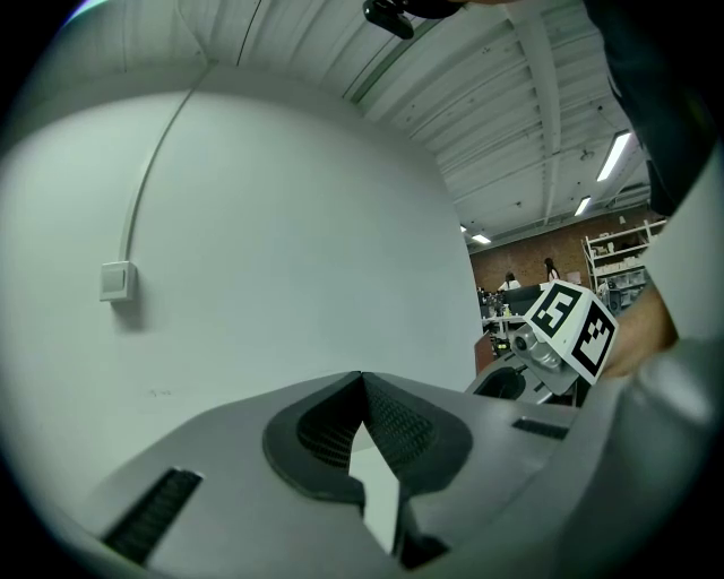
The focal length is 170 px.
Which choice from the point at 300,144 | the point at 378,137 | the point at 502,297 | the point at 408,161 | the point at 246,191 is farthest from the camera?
the point at 502,297

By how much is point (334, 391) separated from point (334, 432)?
0.023m

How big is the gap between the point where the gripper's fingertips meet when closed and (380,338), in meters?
0.542

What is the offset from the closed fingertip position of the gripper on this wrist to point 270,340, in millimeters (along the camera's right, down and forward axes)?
(-247, 82, 298)

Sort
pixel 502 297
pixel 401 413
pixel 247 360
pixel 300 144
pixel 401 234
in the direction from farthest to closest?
1. pixel 502 297
2. pixel 401 234
3. pixel 300 144
4. pixel 247 360
5. pixel 401 413

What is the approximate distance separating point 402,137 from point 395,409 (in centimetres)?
178.1

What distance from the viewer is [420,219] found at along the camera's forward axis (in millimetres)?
983

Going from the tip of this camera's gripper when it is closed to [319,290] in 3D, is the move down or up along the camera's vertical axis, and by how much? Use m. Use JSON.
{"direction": "up", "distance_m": 0.051}

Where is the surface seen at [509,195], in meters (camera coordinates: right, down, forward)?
(2.759, -1.770, 2.364)

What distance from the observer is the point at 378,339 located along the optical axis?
62.2cm

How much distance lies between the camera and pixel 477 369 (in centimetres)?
118.0

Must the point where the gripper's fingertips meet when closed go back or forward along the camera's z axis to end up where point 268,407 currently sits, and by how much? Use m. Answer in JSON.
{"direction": "back", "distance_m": 0.050}

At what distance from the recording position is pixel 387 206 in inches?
31.81

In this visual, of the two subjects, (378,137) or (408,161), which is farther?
(408,161)

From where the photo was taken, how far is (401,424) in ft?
0.217

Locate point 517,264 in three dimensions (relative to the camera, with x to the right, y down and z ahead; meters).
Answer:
(5.258, -0.860, 4.584)

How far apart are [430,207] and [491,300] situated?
2998 millimetres

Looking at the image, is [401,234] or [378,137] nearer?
[401,234]

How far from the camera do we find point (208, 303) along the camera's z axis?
33.1cm

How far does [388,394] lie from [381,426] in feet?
0.078

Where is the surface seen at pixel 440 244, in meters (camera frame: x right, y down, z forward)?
(0.538, -0.307, 1.093)

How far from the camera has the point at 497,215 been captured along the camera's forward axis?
3.235 m

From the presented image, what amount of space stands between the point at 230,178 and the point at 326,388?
24.74 inches

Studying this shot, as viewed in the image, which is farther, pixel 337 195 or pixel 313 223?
pixel 337 195

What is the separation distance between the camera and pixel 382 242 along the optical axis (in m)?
0.733

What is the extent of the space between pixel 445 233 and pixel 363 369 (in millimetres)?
1132

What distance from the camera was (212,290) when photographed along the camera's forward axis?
1.117ft
